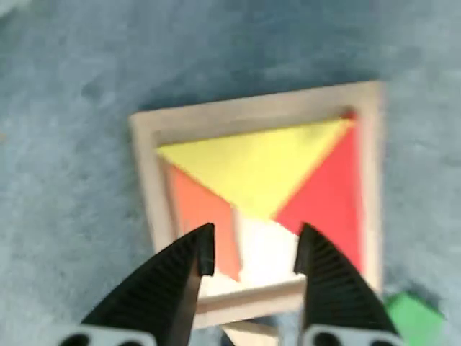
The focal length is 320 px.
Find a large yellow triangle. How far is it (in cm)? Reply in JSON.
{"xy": [255, 169], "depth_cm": 15.9}
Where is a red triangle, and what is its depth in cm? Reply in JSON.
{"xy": [327, 201], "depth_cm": 16.8}
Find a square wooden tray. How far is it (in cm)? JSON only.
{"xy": [159, 127], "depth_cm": 15.1}
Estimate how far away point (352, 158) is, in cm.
16.4
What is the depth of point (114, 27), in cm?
14.6
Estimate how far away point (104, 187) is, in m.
0.16
